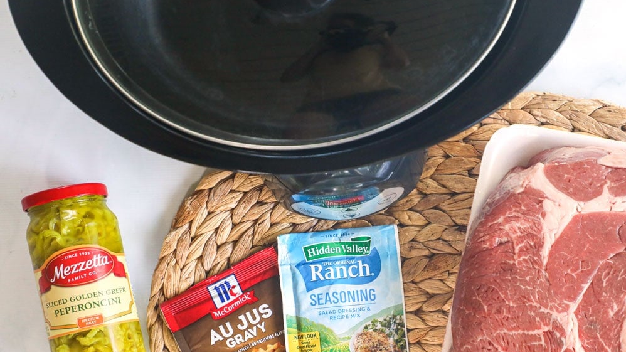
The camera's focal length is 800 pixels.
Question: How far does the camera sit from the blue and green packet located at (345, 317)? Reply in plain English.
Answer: I'd say 66.0 cm.

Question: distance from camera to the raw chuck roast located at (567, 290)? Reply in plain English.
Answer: About 60.1 cm.

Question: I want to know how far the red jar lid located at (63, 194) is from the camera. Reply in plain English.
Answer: I'd say 60.9 cm.

